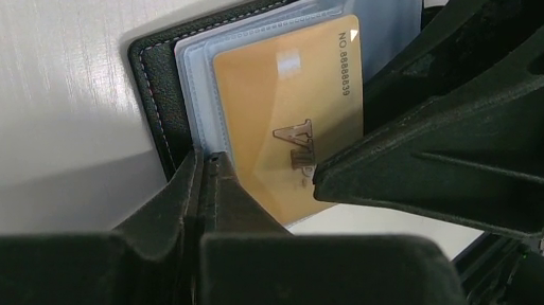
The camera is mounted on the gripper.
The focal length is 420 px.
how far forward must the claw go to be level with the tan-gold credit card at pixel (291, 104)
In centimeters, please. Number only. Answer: 1.3
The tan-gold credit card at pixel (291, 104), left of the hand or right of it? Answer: right
